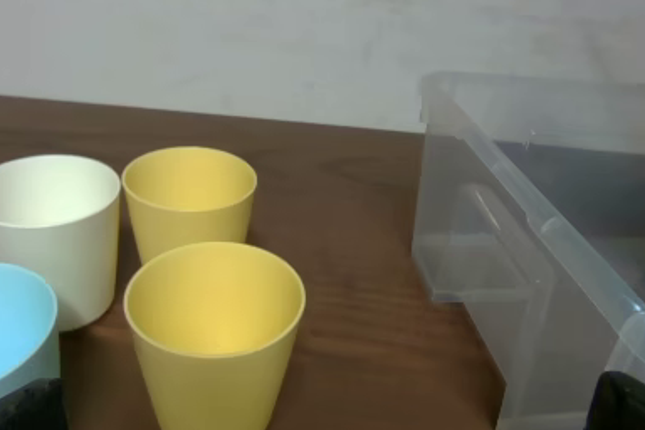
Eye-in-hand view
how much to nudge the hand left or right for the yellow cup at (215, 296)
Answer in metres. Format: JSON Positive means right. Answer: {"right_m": -0.051}
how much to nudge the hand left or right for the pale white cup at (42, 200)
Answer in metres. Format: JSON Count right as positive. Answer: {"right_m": -0.164}
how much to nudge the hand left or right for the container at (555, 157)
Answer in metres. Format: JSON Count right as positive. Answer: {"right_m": 0.178}
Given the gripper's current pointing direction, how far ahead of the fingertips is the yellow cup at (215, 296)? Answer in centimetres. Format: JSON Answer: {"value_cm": 15.5}
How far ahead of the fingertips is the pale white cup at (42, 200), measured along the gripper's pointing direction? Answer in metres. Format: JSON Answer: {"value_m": 0.223}
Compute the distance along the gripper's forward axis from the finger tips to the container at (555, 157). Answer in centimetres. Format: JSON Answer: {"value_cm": 31.5}
